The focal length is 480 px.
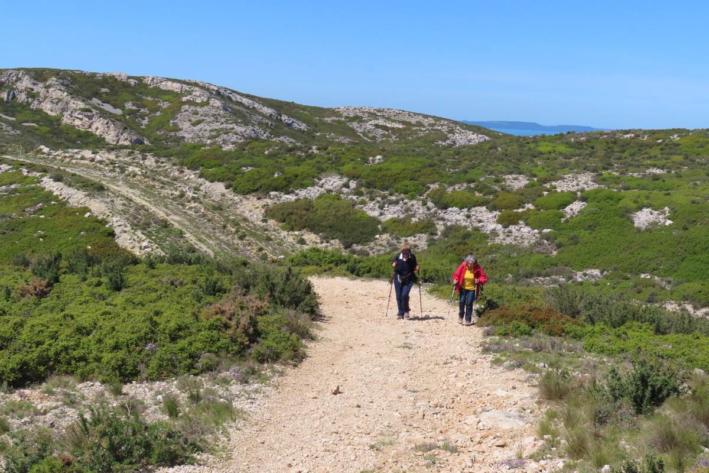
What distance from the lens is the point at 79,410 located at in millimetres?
7699

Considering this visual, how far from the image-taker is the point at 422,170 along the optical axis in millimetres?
42531

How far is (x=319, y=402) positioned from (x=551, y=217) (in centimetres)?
2640

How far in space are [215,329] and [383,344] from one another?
4324 millimetres

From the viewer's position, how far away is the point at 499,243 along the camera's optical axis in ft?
97.2

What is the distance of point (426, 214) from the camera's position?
115ft

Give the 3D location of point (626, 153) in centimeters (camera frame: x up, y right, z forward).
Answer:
(824, 2702, 4756)

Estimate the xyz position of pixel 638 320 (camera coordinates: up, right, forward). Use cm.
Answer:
(-239, 810, 1367)

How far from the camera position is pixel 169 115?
75.7m

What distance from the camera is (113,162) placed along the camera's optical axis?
1914 inches

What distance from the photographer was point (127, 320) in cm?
1118

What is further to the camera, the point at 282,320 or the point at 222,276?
the point at 222,276

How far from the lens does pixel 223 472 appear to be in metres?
6.55

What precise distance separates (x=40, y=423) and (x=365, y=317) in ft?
32.8

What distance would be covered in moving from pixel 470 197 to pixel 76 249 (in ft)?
84.6

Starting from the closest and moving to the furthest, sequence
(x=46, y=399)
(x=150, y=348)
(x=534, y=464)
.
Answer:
1. (x=534, y=464)
2. (x=46, y=399)
3. (x=150, y=348)

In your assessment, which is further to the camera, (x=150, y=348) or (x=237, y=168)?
(x=237, y=168)

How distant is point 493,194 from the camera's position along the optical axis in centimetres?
3659

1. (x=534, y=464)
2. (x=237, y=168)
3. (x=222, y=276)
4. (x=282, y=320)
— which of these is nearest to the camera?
(x=534, y=464)

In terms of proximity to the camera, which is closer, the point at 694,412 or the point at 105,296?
the point at 694,412

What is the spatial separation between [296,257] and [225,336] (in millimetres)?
15778

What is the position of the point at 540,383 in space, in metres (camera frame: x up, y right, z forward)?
(-2.62, 3.33, 8.55)

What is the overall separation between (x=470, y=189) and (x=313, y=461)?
3345 centimetres
